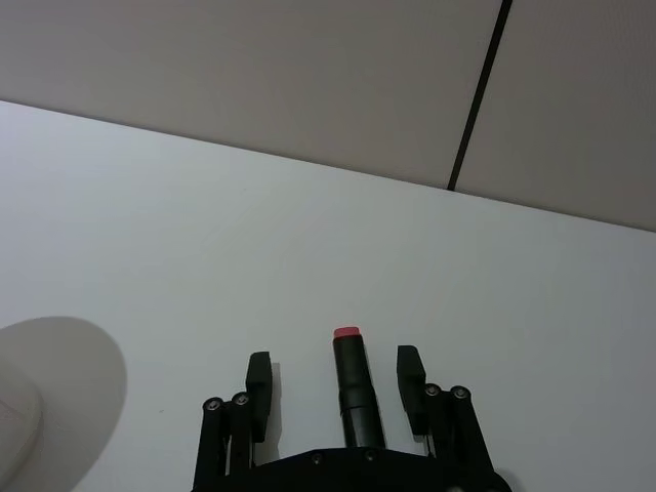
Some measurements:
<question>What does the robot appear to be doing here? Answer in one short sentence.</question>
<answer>The gripper seems to be lined up around an object on the table, probably to pick it up.</answer>
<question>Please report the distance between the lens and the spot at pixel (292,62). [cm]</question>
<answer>23.9 centimetres</answer>
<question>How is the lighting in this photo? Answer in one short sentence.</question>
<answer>The lighting is rather dim and soft, but the main things are still clear to see.</answer>
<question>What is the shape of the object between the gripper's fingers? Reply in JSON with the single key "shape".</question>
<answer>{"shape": "cylinder"}</answer>
